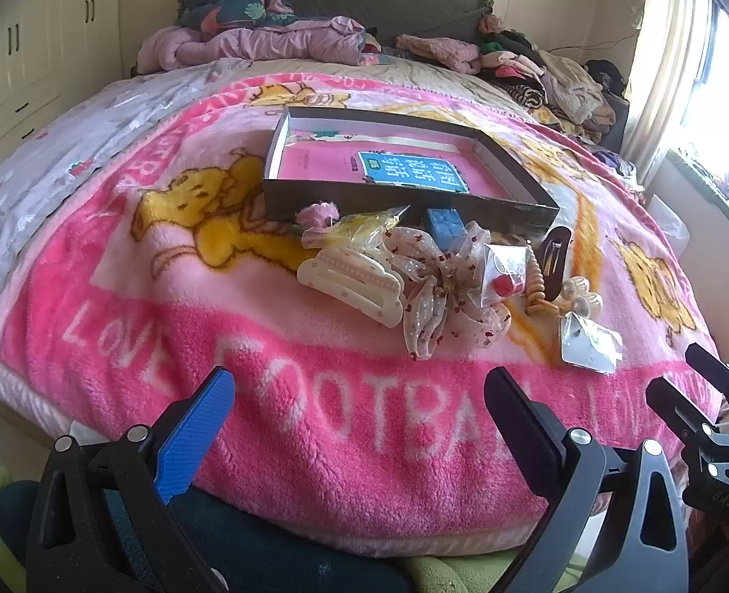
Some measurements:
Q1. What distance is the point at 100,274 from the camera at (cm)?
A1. About 19.8 centimeters.

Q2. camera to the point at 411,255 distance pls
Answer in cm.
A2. About 20.7 centimeters.

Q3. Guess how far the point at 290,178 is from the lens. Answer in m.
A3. About 0.293 meters.

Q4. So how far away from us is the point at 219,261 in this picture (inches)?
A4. About 8.3 inches.

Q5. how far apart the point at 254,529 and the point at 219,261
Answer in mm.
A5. About 188 millimeters.

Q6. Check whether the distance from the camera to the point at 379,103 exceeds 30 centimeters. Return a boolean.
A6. True

